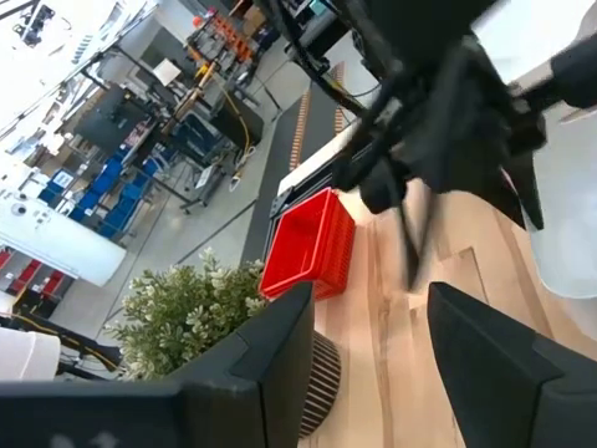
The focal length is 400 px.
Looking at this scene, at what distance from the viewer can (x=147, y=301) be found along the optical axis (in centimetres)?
42.3

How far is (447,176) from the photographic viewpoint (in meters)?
0.212

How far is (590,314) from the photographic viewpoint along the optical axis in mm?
246

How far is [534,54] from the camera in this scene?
477 millimetres

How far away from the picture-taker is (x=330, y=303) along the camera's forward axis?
0.574 meters

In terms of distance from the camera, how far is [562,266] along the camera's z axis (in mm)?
335

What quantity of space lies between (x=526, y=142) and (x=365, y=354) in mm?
316

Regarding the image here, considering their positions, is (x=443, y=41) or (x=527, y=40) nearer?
(x=443, y=41)

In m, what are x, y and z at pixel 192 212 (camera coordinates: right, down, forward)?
(-1.232, -0.138, 4.853)

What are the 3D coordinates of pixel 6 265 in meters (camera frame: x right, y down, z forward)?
(-3.378, 0.487, 4.970)

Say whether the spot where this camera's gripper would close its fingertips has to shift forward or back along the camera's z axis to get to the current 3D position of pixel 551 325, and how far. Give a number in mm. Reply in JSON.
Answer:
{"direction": "forward", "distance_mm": 215}

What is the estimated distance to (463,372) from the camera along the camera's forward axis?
0.080 meters

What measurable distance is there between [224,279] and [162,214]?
525.2cm

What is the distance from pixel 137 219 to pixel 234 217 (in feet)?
7.514

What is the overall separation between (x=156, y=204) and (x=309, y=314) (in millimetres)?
5637

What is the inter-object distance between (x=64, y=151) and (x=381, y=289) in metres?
5.288

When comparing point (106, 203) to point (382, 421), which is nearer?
point (382, 421)

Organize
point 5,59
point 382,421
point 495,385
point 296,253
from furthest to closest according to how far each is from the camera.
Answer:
point 5,59 > point 296,253 > point 382,421 > point 495,385

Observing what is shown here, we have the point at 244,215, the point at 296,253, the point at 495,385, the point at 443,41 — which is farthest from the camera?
the point at 244,215

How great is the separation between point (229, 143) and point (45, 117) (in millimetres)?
2051

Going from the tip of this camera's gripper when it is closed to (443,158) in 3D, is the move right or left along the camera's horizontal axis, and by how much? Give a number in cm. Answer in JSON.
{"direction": "right", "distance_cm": 5.7}

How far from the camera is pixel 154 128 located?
4.697 metres

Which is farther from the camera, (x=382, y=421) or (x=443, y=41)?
(x=382, y=421)

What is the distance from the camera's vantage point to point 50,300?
5.197 m

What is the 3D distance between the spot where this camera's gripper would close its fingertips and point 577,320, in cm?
24.0

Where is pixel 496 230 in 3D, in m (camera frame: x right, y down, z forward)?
(0.215, 0.007, 0.417)

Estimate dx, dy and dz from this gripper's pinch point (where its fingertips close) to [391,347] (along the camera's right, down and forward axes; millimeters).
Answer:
(85, 119, 337)
